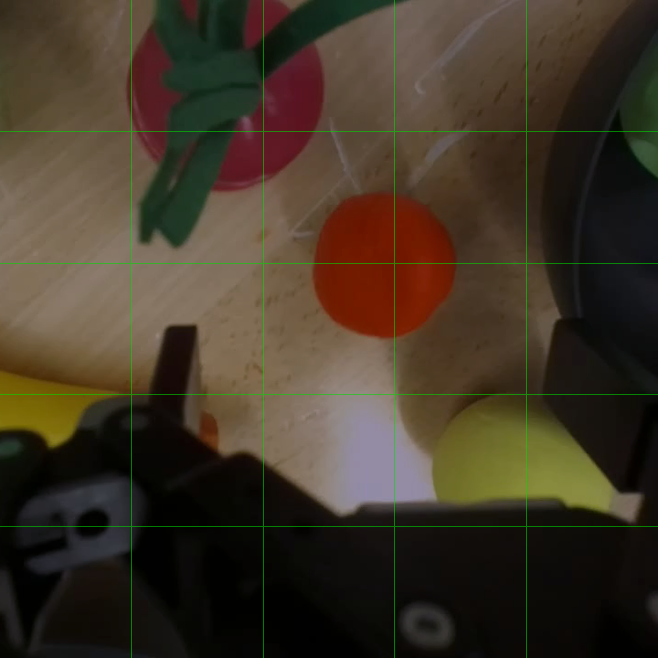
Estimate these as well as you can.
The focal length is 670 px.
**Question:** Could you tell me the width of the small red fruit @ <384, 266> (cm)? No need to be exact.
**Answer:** 4

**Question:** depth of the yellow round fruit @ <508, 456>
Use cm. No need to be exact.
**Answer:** 22

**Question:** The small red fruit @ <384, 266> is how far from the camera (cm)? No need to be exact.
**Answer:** 18

